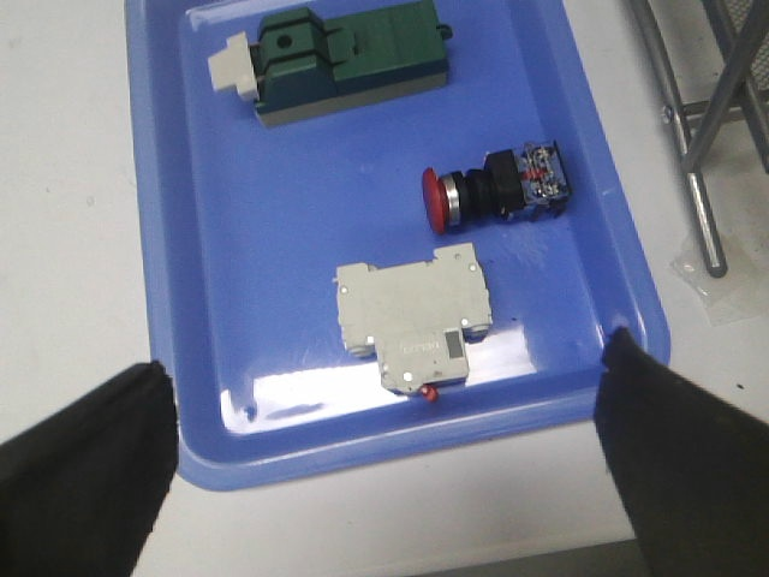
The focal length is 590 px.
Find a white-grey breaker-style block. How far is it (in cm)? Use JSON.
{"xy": [415, 315], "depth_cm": 29.7}
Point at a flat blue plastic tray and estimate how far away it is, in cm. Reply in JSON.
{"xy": [192, 301], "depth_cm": 33.7}
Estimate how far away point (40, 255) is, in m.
0.372
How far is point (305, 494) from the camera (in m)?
0.314
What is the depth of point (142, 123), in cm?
35.5
